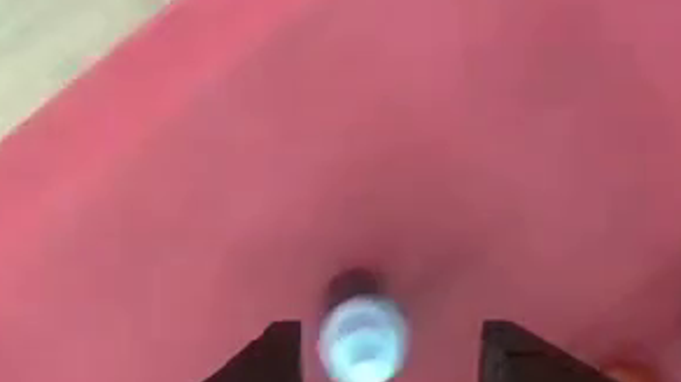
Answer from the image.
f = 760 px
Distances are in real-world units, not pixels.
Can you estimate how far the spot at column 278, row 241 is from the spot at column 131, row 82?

approximately 5.5 centimetres

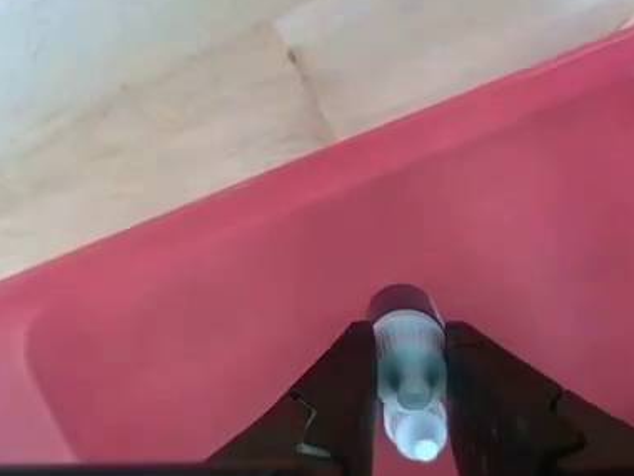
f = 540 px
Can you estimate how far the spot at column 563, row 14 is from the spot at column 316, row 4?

approximately 8.1 centimetres

